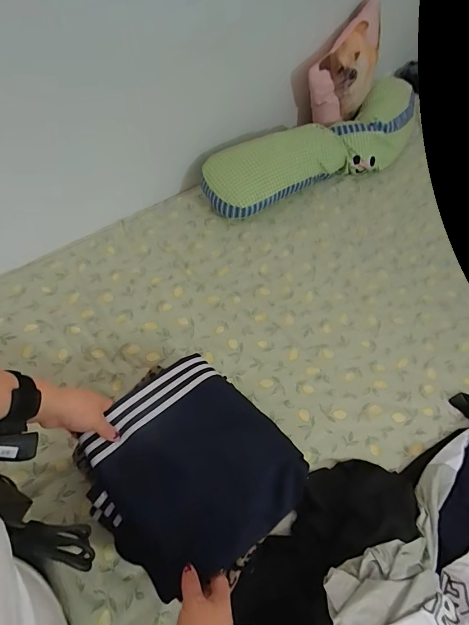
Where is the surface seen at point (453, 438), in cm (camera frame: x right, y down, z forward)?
(41.5, 23.9, 64.8)

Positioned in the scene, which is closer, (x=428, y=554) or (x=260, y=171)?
(x=428, y=554)

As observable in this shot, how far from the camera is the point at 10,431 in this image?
0.40 metres

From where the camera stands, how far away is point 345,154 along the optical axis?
3.253 ft

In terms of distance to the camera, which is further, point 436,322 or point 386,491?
point 436,322

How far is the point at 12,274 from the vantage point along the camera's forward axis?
2.603 ft

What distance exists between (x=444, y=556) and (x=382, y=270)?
60.3 centimetres

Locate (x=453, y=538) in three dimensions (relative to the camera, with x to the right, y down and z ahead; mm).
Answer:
(351, 363, 550)

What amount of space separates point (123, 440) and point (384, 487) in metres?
0.43

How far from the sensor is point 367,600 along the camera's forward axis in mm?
453

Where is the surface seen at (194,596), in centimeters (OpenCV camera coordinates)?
(-4.4, 31.2, 37.6)

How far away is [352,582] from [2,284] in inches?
33.47

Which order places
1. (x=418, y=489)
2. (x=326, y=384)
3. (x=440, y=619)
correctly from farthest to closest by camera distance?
(x=326, y=384) > (x=418, y=489) > (x=440, y=619)

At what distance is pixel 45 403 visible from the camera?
44.8 centimetres

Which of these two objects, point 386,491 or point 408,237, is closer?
point 386,491

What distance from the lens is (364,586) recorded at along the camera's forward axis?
1.532ft

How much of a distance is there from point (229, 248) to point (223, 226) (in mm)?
73

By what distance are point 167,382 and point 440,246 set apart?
828 millimetres

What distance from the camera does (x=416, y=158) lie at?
1.15 meters

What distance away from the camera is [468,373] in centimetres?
73.7

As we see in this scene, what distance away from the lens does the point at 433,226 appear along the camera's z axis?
98.2 cm

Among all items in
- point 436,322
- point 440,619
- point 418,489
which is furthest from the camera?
point 436,322

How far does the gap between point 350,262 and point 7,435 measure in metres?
0.80
